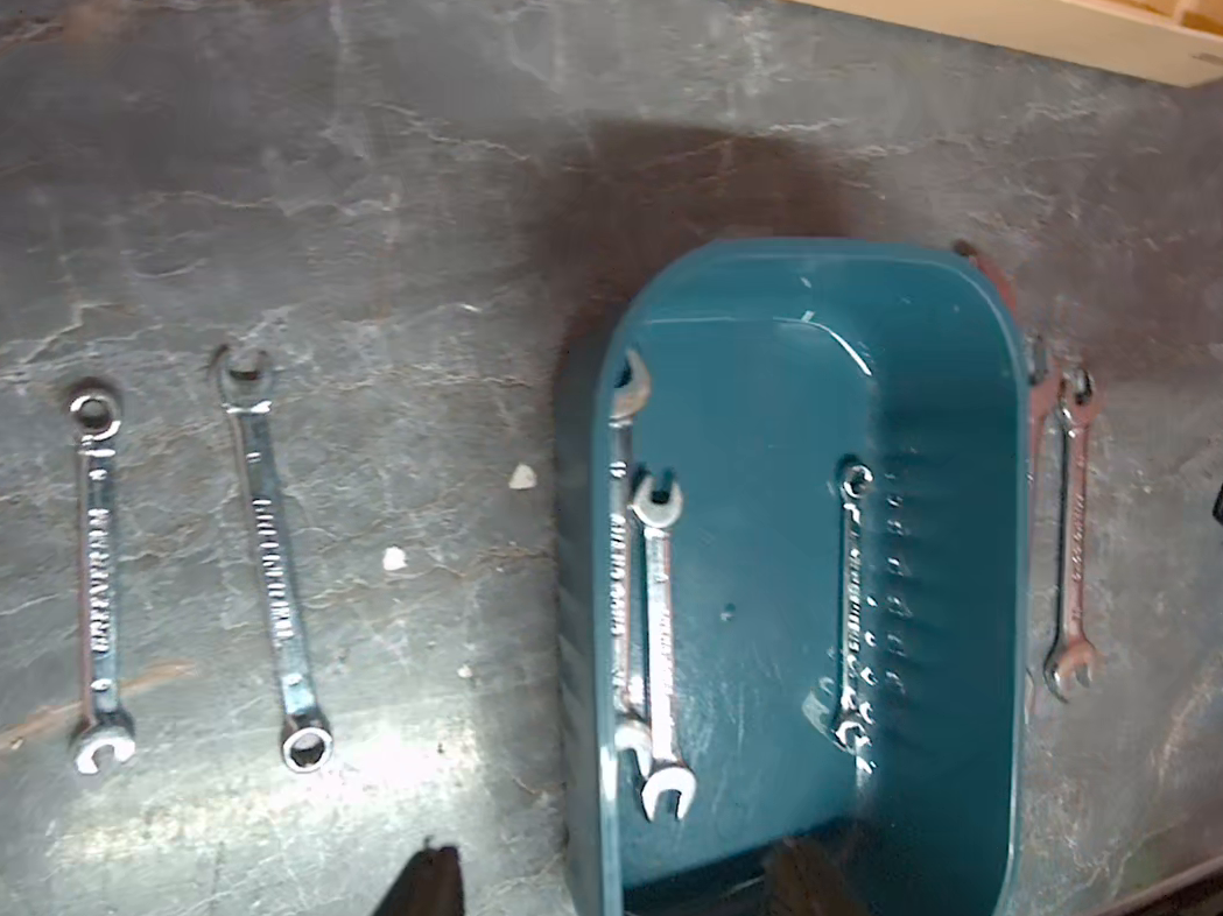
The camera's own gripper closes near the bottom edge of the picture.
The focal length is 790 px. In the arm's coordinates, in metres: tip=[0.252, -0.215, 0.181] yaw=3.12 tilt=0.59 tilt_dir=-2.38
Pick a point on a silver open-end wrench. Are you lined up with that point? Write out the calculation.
Silver open-end wrench: at (659, 509)
Spot straight below the gripper: (385, 573)
Gap right in the image ≈ 0.095 m
Gap up in the image ≈ 0.013 m
Image right, in the arm's axes = (cos(yaw), sin(yaw)) = (cos(3.12), sin(3.12)) = (-1.000, 0.022)
Image up, in the arm's axes = (-sin(yaw), cos(yaw)) = (-0.022, -1.000)
Move = gap right × image right + gap up × image up = 0.095 × (-1.000, 0.022) + 0.013 × (-0.022, -1.000) = (-0.095, -0.011) m
Goal = tip + move = (0.252, -0.215) + (-0.095, -0.011) = (0.157, -0.226) m
Length of the move = √((-0.095)² + (-0.011)²) = 0.096 m
Lined up (within 0.02 m)? 0.096 ≥ 0.02, so no
